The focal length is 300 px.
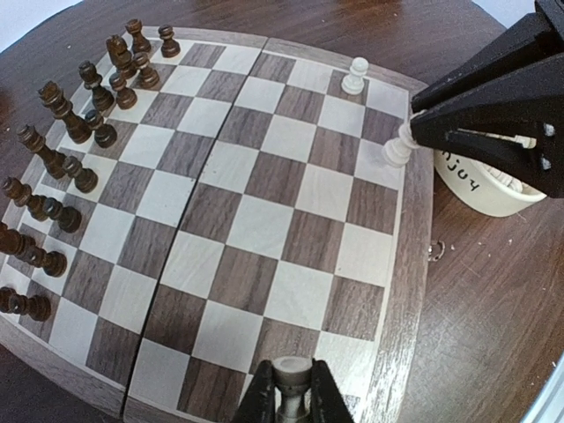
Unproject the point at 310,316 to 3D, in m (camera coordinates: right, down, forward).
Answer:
(0.010, 0.049, 0.146)

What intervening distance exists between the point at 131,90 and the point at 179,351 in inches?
6.89

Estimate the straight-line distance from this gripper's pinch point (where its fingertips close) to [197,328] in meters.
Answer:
0.066

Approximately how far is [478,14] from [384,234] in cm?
47.4

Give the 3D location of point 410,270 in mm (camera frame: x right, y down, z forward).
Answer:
(69, 29, 159)

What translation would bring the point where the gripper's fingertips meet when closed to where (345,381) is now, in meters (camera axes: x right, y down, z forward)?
(0.027, 0.029, 0.042)

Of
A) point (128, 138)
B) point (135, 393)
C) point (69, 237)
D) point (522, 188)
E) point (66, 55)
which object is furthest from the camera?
point (66, 55)

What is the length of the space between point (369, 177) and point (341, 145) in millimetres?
27

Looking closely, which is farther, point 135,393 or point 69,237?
point 69,237

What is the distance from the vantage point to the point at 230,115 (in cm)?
18.5

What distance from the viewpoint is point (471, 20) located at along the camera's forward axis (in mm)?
329

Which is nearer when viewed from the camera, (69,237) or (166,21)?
(69,237)

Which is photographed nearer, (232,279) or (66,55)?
(232,279)

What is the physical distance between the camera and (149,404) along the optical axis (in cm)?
12.1

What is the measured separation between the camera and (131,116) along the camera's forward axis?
18.0 centimetres

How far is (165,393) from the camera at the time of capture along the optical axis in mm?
124

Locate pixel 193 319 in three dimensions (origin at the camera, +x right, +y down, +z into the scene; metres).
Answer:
(-0.049, 0.050, 0.140)

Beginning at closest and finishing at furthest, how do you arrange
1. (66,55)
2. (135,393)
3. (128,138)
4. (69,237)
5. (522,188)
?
1. (135,393)
2. (69,237)
3. (128,138)
4. (522,188)
5. (66,55)

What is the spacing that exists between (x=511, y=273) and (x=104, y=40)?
1.504 feet

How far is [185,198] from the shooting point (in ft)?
0.530

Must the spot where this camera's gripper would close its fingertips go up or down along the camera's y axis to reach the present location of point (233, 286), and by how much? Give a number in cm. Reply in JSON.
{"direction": "up", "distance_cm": 1.9}

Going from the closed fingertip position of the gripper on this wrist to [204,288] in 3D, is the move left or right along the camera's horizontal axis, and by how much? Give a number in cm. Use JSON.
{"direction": "left", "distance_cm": 4.5}

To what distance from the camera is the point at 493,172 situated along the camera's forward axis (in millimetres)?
194

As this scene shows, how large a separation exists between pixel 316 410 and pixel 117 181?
0.166 metres

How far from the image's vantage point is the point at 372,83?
0.683 ft

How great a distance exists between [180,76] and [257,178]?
4.29 inches

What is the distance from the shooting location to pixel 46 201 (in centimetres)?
12.6
